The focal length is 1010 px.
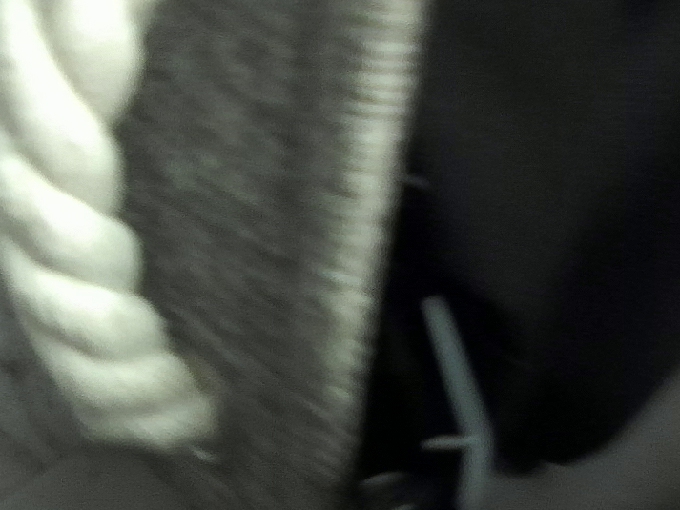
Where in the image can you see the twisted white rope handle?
(70,173)

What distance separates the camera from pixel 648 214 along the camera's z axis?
16.5cm

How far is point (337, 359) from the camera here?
112 mm

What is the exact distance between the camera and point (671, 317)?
0.176 meters

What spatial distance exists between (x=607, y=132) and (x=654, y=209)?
0.024 metres

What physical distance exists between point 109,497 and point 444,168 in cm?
16.6

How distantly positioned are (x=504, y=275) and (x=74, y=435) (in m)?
0.145

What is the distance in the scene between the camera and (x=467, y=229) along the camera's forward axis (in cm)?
13.5

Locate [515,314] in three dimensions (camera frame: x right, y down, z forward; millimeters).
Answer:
(23, 8, 138)

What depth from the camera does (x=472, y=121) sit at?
5.27 inches

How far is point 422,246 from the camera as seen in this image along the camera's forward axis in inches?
5.43

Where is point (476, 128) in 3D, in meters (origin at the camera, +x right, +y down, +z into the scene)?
(0.017, -0.016, 0.134)

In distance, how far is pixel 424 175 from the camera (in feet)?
0.437

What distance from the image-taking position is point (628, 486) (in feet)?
0.689

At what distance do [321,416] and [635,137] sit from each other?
0.223 ft
